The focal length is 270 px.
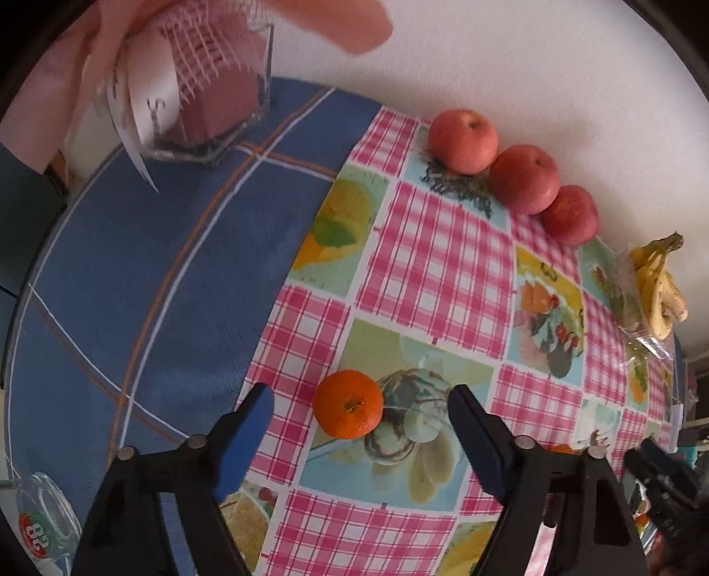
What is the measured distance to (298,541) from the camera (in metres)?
0.128

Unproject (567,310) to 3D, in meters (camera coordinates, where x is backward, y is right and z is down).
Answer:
(-0.222, 0.216, -0.001)

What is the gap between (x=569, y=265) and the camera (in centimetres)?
25.0

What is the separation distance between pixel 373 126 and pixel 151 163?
9.35 inches

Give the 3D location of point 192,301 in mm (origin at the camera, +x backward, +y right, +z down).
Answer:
(-161, -113, -7)

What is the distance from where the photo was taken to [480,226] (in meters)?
0.223

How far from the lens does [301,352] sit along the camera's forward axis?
0.166m

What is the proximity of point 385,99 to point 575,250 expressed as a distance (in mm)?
309

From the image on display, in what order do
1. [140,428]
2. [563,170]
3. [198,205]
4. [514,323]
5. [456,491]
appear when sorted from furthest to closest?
[563,170] > [514,323] > [198,205] > [456,491] > [140,428]

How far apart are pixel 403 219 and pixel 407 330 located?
0.090m

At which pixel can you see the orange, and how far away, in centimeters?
(348, 403), 13.4 centimeters

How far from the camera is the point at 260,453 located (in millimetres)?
143

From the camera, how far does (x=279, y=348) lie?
0.165 m

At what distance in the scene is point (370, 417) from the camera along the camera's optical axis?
137 mm

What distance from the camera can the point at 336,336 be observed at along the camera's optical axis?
0.173 meters

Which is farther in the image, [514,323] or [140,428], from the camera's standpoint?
[514,323]

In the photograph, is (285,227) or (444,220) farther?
(444,220)

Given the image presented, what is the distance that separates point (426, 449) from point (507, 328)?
11.5 cm
